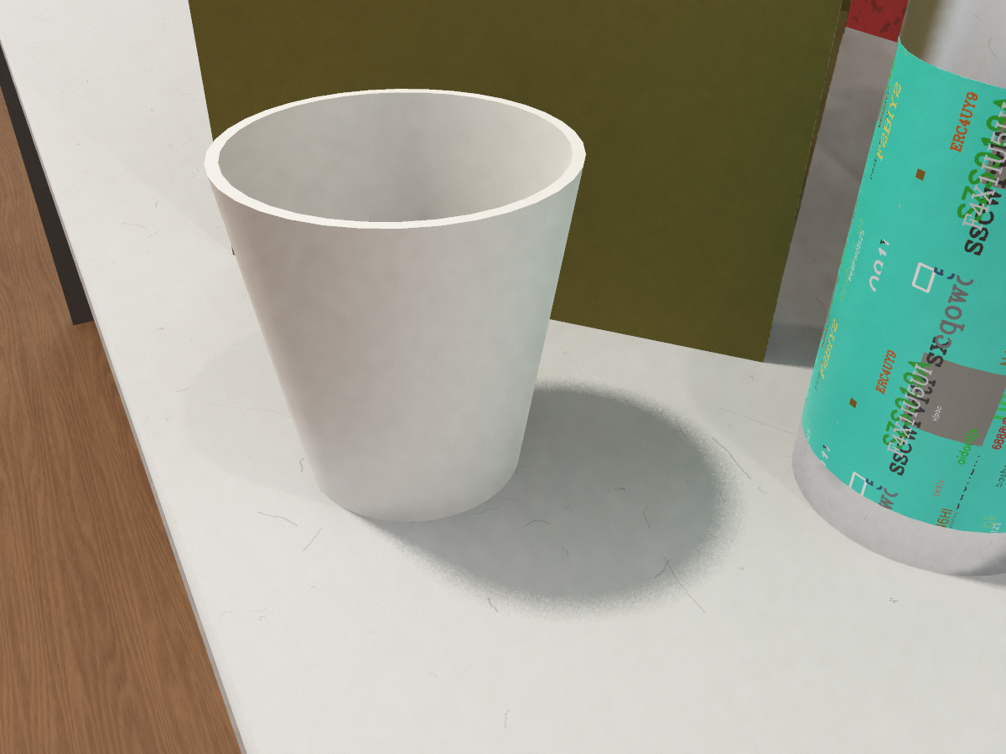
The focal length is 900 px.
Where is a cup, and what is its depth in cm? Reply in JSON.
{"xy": [407, 302], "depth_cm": 18.7}
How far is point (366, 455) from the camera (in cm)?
22.1
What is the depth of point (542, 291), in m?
0.21
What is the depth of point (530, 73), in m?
0.28
